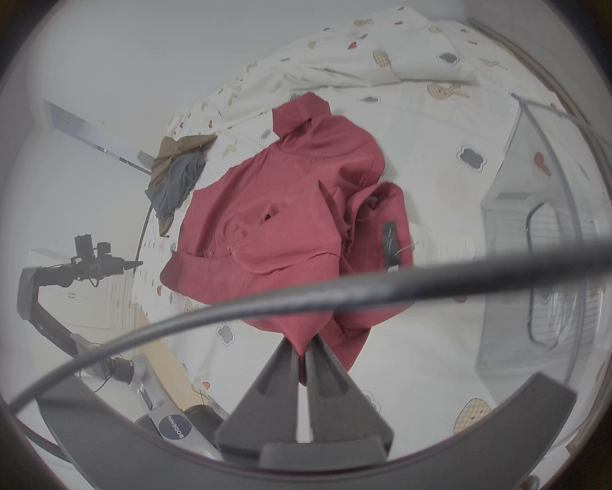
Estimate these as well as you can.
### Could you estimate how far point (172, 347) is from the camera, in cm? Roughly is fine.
41 centimeters

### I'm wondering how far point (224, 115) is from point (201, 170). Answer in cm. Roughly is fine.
28 centimeters

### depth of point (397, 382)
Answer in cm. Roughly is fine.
15 centimeters

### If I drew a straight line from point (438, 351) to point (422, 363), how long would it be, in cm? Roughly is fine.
2 centimeters

